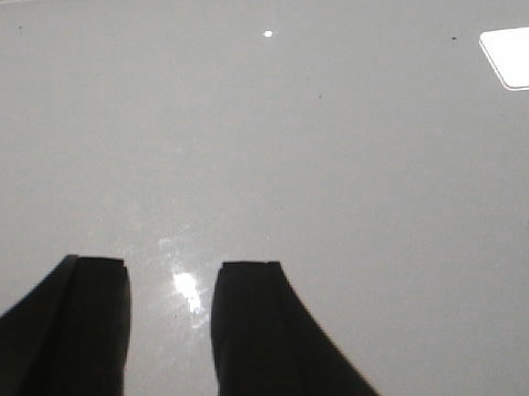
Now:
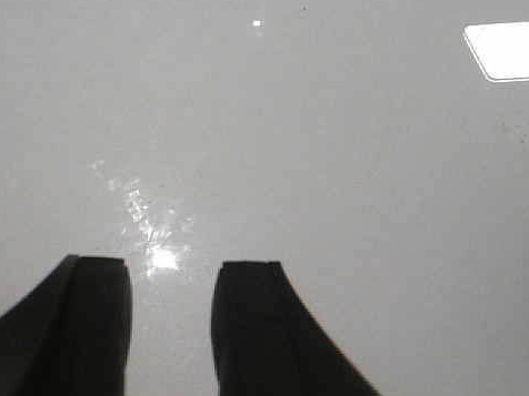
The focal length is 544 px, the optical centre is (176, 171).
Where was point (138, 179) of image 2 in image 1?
[163, 293]
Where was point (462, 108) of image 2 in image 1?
[486, 206]
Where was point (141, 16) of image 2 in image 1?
[158, 107]
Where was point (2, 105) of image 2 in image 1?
[27, 212]
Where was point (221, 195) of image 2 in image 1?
hidden
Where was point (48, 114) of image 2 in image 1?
[72, 221]
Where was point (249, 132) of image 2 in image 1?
[271, 237]
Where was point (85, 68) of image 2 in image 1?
[105, 167]
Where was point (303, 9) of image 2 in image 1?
[319, 95]
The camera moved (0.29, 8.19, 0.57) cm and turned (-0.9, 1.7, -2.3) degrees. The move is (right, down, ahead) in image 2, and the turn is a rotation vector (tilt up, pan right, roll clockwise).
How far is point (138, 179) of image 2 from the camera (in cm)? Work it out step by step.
Same point in image 1: (163, 293)
Lens distortion: small
With the camera's turn undone = (163, 293) rotated by (0.9, -1.7, 2.3) degrees = (142, 283)
Parallax in y = 283 - 179 = 104 px
Pixels from centre = 283 - 171 = 112 px
Depth = (focal length · move down - pixels from centre · move ahead) / parallax = (544 · 8.19 - 112 · 0.57) / 104 = (4455.36 - 63.84) / 104 = 4391.52 / 104 = 42.2 cm
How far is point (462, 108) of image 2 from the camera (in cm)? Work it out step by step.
Same point in image 1: (486, 206)
Lens distortion: small
With the camera's turn undone = (486, 206) rotated by (0.9, -1.7, 2.3) degrees = (463, 209)
Parallax in y = 209 - 108 = 101 px
Pixels from centre = 209 - 171 = 38 px
Depth = (focal length · move down - pixels from centre · move ahead) / parallax = (544 · 8.19 - 38 · 0.57) / 101 = (4455.36 - 21.66) / 101 = 4433.7 / 101 = 43.9 cm
